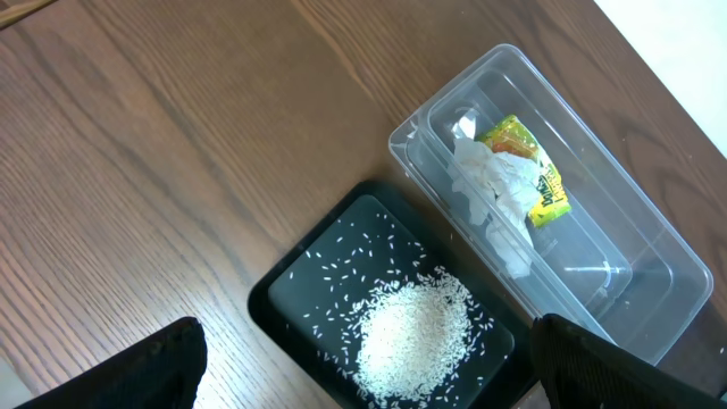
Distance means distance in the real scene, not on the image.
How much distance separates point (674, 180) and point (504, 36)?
299 millimetres

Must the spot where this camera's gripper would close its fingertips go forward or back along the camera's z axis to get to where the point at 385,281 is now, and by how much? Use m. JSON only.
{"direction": "forward", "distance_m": 0.309}

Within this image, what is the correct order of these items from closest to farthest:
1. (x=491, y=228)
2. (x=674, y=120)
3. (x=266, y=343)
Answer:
(x=266, y=343) < (x=491, y=228) < (x=674, y=120)

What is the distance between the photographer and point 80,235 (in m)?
0.364

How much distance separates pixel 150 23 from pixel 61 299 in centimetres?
30.2

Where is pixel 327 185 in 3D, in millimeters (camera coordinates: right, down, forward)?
(-43, -22, 410)

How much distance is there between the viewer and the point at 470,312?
1.362 feet

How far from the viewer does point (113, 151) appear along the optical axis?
1.243 ft

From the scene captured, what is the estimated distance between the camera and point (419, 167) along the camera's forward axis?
0.424 meters

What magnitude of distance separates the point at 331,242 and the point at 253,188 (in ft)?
0.334

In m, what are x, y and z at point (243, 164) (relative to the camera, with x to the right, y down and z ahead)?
(-0.133, -0.045, 0.398)

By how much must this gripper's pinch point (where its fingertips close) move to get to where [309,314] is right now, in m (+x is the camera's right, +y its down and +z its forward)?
(-0.059, 0.080, 0.292)

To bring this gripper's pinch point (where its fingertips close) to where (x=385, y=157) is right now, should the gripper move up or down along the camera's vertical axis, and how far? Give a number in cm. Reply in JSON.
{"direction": "up", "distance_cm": 8.9}

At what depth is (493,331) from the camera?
1.367ft

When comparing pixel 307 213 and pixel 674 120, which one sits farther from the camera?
pixel 674 120

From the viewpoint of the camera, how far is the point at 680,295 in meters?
0.368

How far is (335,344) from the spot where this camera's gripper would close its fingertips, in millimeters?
314

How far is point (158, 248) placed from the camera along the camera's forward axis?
374 millimetres

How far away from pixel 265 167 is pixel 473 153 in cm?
22.6

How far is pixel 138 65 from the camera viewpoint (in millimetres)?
394

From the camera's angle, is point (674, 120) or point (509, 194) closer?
point (509, 194)

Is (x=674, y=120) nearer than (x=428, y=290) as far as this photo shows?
No

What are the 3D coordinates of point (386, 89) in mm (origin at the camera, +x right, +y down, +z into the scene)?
(24, -138, 437)

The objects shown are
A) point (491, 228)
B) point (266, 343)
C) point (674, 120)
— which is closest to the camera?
point (266, 343)

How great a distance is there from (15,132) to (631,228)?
652 millimetres

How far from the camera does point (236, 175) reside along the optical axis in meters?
0.395

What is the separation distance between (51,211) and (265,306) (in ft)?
0.759
